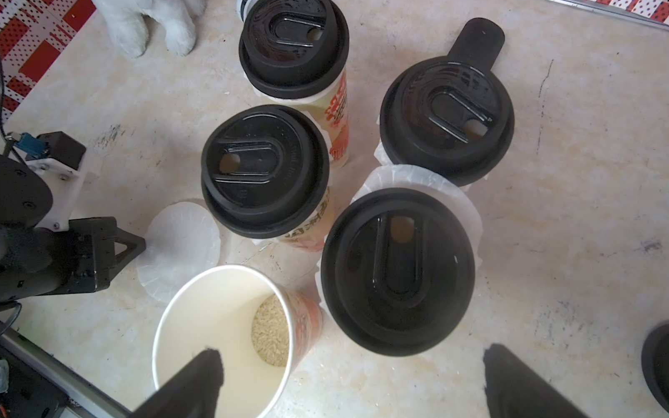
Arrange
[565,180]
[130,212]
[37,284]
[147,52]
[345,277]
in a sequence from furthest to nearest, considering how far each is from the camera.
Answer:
1. [147,52]
2. [130,212]
3. [565,180]
4. [37,284]
5. [345,277]

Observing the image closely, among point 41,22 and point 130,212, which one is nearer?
point 130,212

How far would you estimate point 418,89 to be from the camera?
0.608 feet

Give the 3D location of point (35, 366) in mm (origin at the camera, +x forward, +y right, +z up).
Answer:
(355, -358, -177)

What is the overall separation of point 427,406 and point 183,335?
9.93 inches

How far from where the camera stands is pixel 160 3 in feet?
1.376

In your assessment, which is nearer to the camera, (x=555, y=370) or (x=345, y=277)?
(x=345, y=277)

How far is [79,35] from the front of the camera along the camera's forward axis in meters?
0.515

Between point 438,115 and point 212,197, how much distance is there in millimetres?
155

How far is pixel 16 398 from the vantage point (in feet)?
1.108

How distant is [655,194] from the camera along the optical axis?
0.319 m

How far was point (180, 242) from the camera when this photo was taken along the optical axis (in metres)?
0.380

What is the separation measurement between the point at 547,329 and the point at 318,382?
0.259 metres

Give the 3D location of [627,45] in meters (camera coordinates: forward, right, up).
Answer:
(0.380, 0.423, 0.219)

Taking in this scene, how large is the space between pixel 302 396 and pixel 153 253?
255mm

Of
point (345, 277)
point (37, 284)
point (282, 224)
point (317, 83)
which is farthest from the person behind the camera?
point (37, 284)

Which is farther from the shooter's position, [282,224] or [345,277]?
[282,224]

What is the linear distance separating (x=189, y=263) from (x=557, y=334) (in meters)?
0.443

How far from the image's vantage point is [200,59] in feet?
1.534

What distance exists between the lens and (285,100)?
22.8 cm

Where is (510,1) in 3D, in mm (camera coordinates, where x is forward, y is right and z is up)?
(426, 277, 303)

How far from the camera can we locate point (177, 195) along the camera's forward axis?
401 mm

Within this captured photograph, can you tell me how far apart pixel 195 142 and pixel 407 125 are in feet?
1.156
